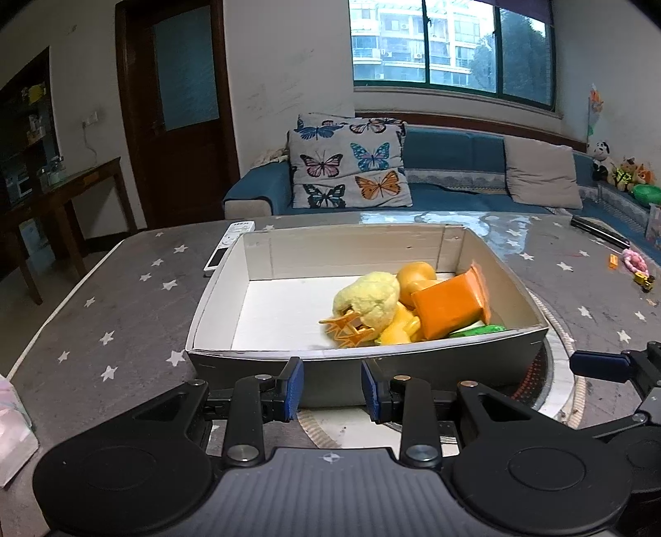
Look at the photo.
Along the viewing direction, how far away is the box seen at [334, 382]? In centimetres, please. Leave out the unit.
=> 20.7
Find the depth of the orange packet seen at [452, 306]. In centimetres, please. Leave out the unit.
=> 23.4
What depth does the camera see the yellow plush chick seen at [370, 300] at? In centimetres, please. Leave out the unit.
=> 25.0
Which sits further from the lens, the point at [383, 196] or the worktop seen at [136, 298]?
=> point at [383, 196]
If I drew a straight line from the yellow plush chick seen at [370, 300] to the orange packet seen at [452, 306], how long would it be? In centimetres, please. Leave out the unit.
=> 6.8
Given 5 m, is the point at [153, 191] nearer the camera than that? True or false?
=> True.
